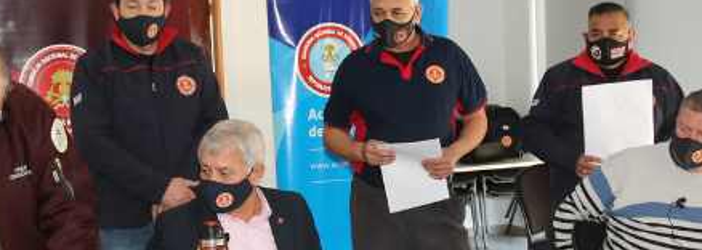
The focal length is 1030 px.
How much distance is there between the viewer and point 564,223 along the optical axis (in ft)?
11.3

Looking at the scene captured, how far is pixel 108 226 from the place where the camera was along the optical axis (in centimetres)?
360

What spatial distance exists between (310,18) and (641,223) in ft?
9.79

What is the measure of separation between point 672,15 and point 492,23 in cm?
127

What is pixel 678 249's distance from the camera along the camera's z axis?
10.8 ft

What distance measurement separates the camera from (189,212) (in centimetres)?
282

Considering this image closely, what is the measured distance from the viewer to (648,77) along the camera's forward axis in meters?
4.22

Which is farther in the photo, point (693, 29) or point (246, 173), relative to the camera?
point (693, 29)

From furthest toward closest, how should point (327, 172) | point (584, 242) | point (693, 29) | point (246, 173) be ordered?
point (693, 29) → point (327, 172) → point (584, 242) → point (246, 173)

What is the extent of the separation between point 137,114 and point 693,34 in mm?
4758

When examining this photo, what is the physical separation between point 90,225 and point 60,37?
358 cm

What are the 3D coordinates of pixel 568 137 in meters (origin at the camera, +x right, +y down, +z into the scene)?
(0.89, 0.05, 4.27)

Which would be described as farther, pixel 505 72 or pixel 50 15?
pixel 505 72

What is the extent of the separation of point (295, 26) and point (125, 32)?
7.87 ft

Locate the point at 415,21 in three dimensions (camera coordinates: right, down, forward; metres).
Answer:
(0.24, -0.38, 3.79)

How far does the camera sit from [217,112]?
3.75 metres

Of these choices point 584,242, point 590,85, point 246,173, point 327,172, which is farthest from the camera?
point 327,172

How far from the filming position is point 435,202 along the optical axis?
12.4ft

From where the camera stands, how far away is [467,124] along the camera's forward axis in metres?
4.02

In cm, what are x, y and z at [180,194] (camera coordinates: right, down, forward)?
(-57, 23, 341)

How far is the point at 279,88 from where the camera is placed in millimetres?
5899

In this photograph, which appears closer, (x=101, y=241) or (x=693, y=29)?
(x=101, y=241)

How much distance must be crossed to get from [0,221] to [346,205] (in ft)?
10.7
